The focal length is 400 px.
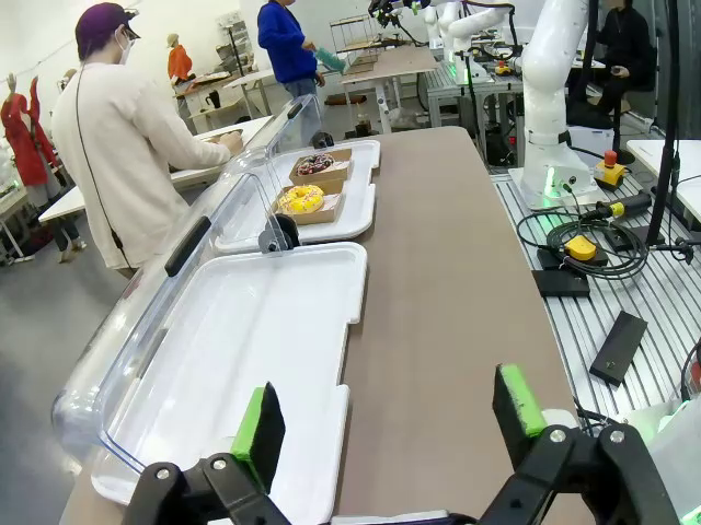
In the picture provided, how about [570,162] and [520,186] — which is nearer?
[570,162]

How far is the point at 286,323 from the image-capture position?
0.543 metres

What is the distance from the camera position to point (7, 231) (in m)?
3.329

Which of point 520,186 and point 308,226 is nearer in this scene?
point 308,226

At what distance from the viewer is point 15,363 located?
209.6cm

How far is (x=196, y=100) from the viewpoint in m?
4.397

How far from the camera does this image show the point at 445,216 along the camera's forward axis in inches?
27.48

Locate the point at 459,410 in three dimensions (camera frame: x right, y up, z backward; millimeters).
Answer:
(118, -153, -393)

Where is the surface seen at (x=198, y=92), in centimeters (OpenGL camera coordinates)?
(-181.4, 211.5, -424.1)

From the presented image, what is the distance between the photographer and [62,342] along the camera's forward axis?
2.178 metres

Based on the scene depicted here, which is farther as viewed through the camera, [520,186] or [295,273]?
[520,186]

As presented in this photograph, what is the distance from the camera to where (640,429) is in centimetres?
41.2

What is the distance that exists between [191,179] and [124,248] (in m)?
0.437

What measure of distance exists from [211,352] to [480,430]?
0.368 m

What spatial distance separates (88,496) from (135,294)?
0.937 ft

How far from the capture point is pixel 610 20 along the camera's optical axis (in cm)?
220.6

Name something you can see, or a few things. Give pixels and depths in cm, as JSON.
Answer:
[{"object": "floor rails", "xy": [572, 335], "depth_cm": 59.8}, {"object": "donuts", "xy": [299, 198], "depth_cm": 79.4}]

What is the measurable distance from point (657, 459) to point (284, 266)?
24.66 inches
